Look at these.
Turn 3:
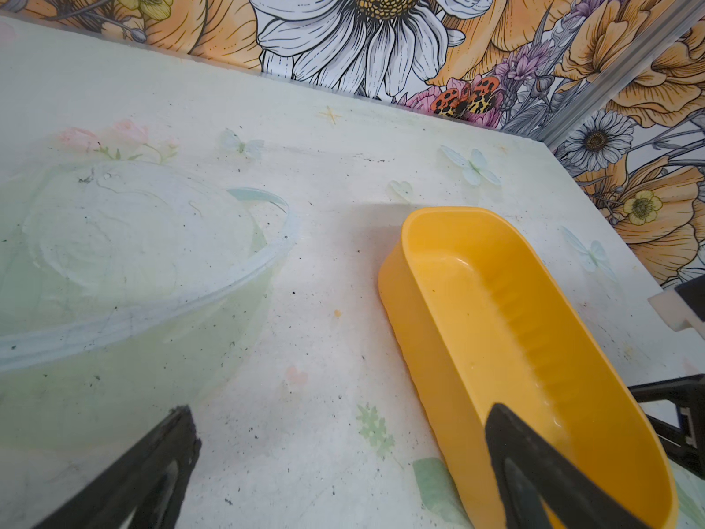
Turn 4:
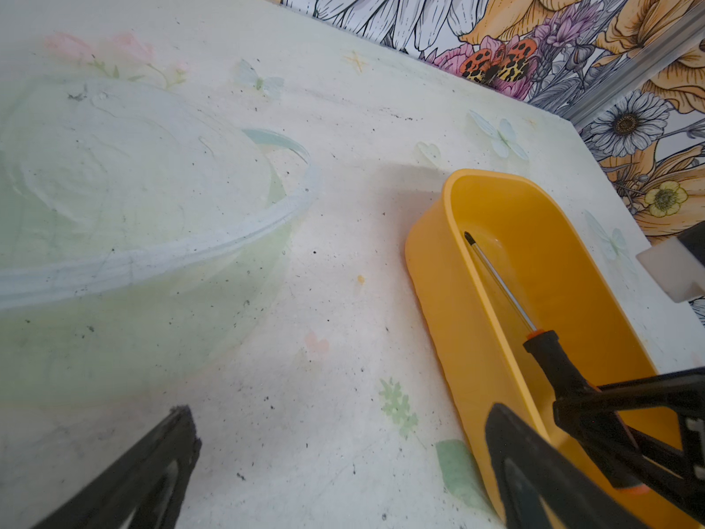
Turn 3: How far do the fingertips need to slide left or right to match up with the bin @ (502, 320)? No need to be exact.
166 millimetres right
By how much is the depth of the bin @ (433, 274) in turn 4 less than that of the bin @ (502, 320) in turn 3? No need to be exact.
106 millimetres
